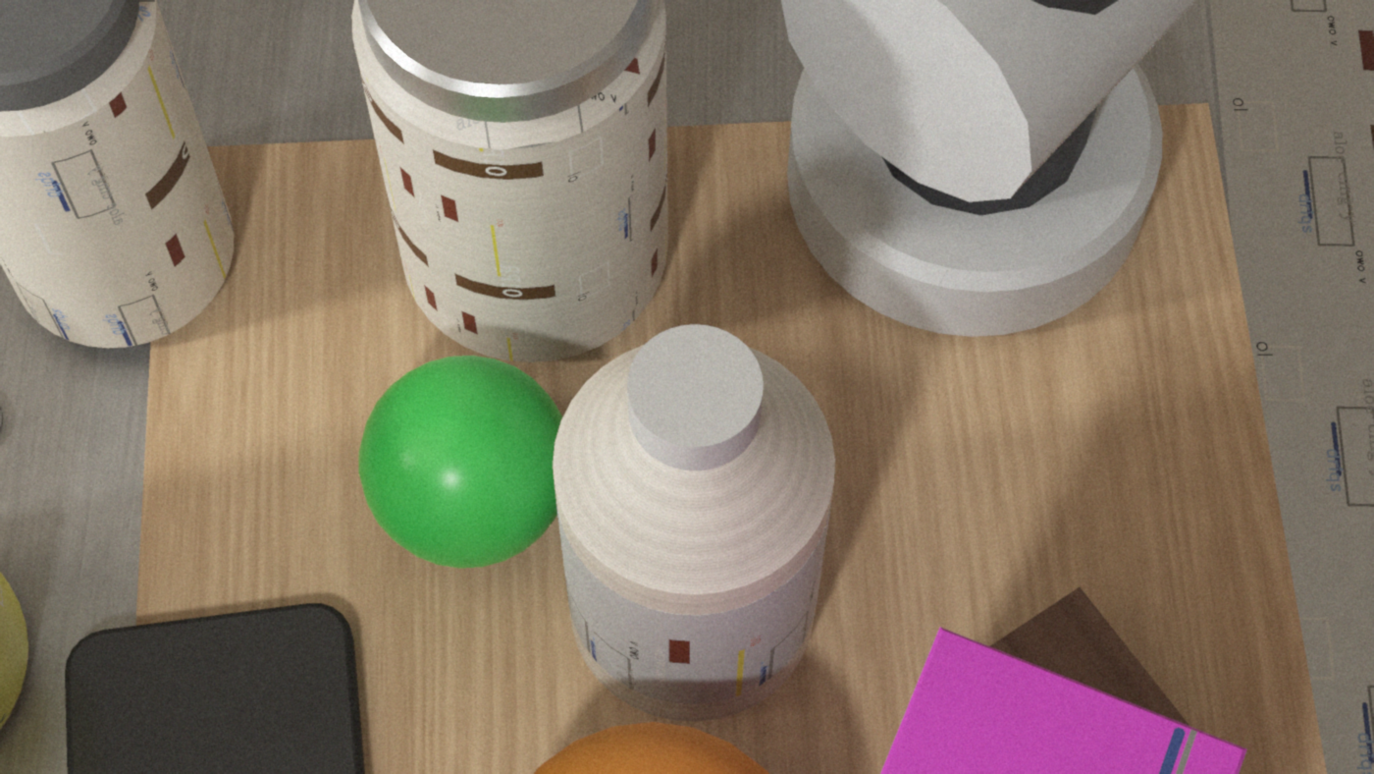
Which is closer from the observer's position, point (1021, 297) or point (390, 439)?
point (390, 439)

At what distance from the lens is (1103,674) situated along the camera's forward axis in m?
0.599

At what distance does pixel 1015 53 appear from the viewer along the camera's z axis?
555 mm

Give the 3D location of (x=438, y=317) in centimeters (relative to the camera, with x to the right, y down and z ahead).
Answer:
(-7.0, -2.0, 66.2)

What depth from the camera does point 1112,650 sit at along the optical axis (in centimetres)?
60.2

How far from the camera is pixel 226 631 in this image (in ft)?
2.056

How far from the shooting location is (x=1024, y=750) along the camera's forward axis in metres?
0.449

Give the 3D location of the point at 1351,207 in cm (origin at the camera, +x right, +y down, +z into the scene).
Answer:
(49.5, -13.3, 174.7)

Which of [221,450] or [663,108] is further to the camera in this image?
[221,450]

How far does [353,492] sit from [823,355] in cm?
13.9

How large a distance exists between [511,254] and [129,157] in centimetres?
10.0

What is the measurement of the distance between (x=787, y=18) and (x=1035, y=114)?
0.257 feet

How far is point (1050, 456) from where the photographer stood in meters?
0.659

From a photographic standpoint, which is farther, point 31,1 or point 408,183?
point 408,183

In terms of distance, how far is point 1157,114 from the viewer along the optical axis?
671 mm

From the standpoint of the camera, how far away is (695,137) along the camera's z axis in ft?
2.311

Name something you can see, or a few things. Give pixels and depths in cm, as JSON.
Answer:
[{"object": "bottle", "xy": [693, 523], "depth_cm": 53.1}]

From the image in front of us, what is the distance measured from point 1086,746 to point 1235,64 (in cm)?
143.2
